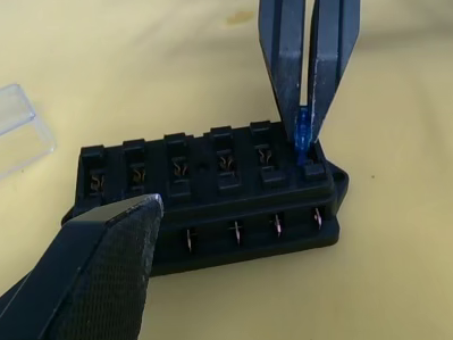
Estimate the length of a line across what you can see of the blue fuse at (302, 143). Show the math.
Actual span ≈ 2.0 cm
Endpoints: (302, 106), (302, 165)
Span in pixels = 165 - 106 = 59 px
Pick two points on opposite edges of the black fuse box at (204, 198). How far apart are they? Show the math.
Actual span ≈ 4.7 cm
Endpoints: (196, 138), (214, 265)
Span in pixels = √((214 - 196)² + (265 - 138)²) = 128 px
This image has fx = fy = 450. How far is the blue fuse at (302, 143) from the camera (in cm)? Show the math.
Distance from the camera = focal length · actual span / span in pixels = 450 · 2.0 / 59 = 15.3 cm
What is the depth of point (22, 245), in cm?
17.9
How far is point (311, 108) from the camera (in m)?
0.150
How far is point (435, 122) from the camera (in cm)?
19.8
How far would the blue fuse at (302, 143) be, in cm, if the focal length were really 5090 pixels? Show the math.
Distance from the camera = focal length · actual span / span in pixels = 5090 · 2.0 / 59 = 172.5 cm
